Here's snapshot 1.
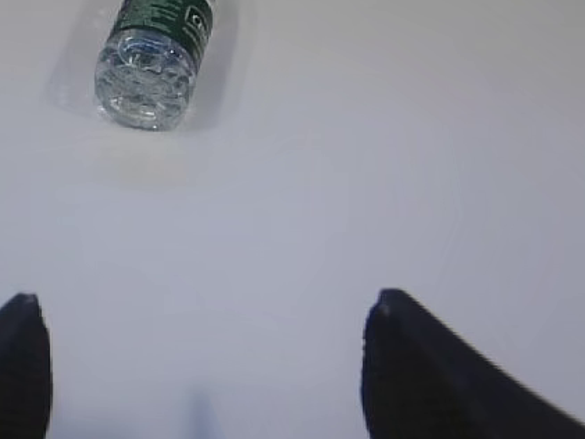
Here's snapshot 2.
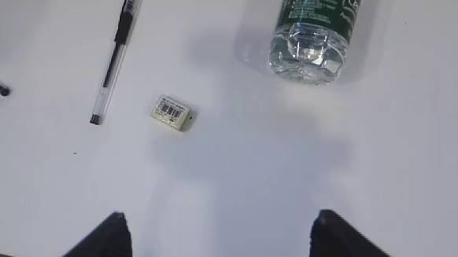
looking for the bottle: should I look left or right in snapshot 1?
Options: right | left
left
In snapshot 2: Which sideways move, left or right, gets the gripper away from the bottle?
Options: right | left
left
